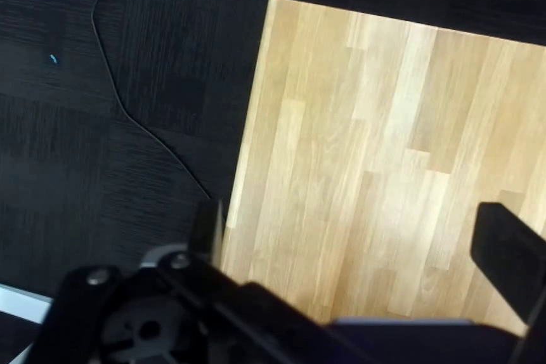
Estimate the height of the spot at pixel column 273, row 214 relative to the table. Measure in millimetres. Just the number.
0
